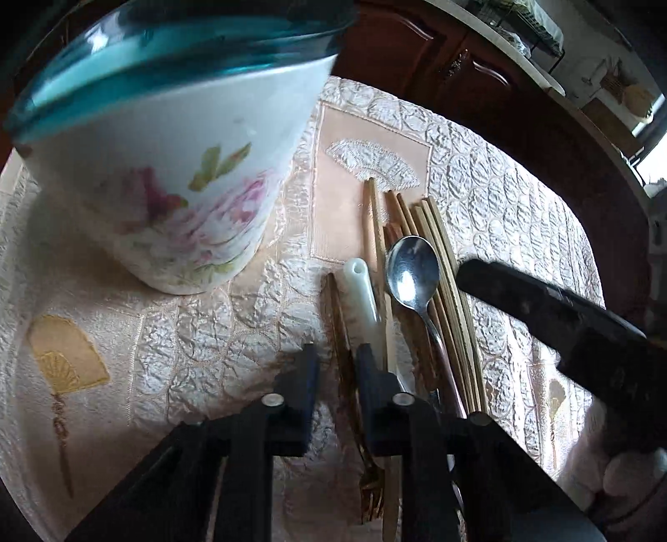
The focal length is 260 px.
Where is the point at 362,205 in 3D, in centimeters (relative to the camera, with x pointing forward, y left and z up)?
(17.5, -2.1, 5.8)

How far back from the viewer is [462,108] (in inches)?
24.61

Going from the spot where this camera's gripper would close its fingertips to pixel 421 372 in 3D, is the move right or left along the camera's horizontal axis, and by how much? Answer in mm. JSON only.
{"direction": "right", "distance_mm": 52}

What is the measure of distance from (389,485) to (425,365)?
7.2 cm

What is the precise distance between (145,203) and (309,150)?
0.152 metres

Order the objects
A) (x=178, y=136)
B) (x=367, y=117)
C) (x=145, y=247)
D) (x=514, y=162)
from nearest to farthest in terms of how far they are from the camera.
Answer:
(x=178, y=136)
(x=145, y=247)
(x=367, y=117)
(x=514, y=162)

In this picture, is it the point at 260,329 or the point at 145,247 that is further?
the point at 260,329

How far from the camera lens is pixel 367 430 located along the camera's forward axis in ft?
0.235

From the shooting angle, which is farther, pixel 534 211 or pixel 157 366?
pixel 534 211

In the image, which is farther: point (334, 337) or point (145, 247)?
point (334, 337)

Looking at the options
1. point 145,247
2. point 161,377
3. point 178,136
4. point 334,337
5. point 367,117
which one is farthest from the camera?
point 367,117

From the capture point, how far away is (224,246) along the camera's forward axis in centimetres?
9.1

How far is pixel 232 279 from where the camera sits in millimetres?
129

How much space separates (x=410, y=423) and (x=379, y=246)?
0.367ft

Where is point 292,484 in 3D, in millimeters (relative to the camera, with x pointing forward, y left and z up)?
(94, 19, -94)

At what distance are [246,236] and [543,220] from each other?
348mm

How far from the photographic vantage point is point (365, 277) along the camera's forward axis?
0.460 ft

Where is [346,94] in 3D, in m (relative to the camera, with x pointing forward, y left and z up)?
(0.167, -0.011, 0.157)

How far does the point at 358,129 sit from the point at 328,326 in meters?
0.155

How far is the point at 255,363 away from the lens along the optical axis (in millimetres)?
114

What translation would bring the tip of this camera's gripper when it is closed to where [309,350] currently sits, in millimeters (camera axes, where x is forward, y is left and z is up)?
(-15, 11, 5)

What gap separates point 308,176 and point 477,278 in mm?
129

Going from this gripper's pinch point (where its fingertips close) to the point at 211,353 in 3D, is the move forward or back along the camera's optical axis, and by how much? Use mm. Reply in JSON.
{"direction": "back", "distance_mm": 21}

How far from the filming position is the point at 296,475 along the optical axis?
0.316ft

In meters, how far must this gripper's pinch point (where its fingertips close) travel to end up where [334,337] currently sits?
0.009

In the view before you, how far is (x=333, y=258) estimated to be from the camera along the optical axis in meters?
0.151

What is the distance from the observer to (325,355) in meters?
0.126
